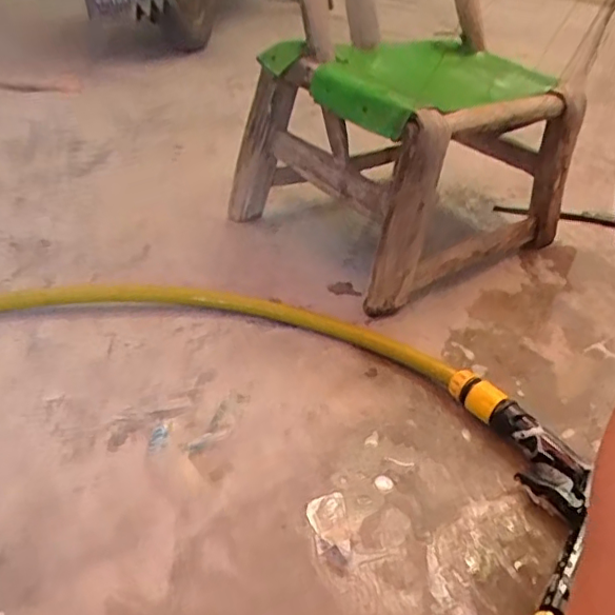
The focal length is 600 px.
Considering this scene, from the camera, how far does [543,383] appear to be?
0.67 meters

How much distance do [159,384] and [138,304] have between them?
133 mm

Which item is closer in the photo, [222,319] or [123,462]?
[123,462]

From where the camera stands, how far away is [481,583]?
0.46 meters

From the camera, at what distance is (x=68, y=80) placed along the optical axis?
1138mm

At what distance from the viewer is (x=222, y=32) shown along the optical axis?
79.64 inches

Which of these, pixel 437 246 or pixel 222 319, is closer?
pixel 222 319

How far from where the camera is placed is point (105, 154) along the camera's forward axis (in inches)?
41.08

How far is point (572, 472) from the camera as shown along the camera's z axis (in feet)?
1.73

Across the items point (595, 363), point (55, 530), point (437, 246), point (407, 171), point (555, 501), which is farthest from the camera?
point (437, 246)

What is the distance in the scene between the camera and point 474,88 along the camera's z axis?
0.82 meters

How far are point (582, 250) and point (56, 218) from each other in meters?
0.78

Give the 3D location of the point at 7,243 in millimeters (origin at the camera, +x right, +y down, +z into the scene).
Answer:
(-383, -81, 771)

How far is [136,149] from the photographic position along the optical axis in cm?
109.3

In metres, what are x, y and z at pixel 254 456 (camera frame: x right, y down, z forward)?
(-0.047, 0.132, 0.533)

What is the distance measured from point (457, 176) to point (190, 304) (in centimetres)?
56.4

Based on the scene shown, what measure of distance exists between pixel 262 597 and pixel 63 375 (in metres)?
0.29

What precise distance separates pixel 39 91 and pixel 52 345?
77.6 centimetres

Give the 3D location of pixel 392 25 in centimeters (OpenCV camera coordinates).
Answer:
(12.9, -42.8, 91.7)

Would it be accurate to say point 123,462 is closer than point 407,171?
Yes

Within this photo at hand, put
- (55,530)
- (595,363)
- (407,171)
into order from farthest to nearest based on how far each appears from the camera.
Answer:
(595,363) > (407,171) > (55,530)

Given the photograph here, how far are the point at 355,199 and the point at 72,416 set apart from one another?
0.39 metres

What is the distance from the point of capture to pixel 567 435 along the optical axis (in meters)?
0.60
